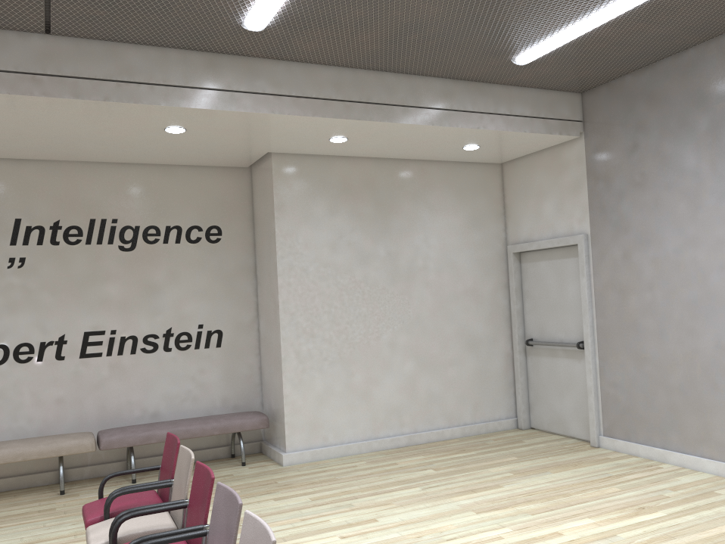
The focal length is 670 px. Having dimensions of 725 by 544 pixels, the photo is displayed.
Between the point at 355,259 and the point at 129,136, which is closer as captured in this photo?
the point at 129,136

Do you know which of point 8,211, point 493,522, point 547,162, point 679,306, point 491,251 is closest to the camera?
point 493,522

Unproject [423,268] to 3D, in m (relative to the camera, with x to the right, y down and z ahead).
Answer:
(0.76, -0.04, 8.37)

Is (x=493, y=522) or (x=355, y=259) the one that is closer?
(x=493, y=522)

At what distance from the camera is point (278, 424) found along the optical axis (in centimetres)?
770

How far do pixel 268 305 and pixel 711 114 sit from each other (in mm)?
5021

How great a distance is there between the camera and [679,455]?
21.3 feet

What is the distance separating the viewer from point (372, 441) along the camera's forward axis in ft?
25.8

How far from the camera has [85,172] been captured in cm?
759

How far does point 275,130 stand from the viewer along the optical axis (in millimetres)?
6618

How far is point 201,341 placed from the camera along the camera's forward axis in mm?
8014

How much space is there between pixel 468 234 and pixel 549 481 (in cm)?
347

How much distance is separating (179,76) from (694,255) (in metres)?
4.96

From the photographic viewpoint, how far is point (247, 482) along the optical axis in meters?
6.83

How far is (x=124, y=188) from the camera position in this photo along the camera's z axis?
7749 mm

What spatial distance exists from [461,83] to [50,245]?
4.76m

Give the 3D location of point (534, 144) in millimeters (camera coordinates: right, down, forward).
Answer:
(2009, -1492, 7820)

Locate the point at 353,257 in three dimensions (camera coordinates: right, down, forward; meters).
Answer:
(-0.10, -0.17, 7.98)

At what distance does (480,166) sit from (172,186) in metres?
3.91

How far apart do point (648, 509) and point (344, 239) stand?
4.28m

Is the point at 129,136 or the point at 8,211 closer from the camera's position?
the point at 129,136

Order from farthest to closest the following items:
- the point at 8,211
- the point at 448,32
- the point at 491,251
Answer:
the point at 491,251
the point at 8,211
the point at 448,32

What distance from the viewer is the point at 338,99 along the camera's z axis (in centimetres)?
633
